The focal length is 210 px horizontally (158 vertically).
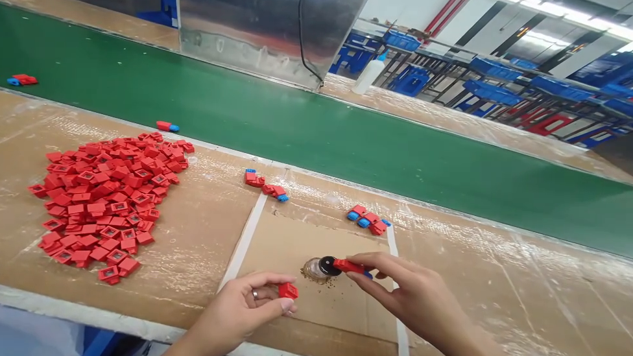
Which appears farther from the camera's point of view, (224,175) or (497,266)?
(497,266)

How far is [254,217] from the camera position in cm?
34.4

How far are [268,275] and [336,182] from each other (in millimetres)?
332

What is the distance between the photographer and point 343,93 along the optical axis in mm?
1048

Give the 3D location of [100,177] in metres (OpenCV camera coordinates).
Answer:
(-0.315, -0.004, 0.236)

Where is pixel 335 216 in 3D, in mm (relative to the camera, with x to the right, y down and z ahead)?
(33, 104, 431)

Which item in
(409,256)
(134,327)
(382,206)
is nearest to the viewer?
(134,327)

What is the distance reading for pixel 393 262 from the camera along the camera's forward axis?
0.255 m

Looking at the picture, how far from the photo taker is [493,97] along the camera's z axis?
359.2 centimetres

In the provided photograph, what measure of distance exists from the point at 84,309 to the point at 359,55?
5.288m

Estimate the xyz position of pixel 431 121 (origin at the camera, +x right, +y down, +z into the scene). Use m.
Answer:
(0.484, -0.324, 1.130)

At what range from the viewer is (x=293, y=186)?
0.445 metres

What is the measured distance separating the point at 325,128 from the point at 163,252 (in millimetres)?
661

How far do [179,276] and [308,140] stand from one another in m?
0.553

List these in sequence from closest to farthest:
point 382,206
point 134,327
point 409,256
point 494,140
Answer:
point 134,327 < point 409,256 < point 382,206 < point 494,140

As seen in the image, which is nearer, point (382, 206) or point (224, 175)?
point (224, 175)

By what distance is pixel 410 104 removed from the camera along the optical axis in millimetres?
1249

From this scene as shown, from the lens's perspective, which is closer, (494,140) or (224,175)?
(224,175)

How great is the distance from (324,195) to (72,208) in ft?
1.397

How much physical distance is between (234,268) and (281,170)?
28.4 centimetres

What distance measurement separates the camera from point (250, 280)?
22.3cm

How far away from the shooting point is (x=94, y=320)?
0.523 feet

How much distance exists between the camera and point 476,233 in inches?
23.13
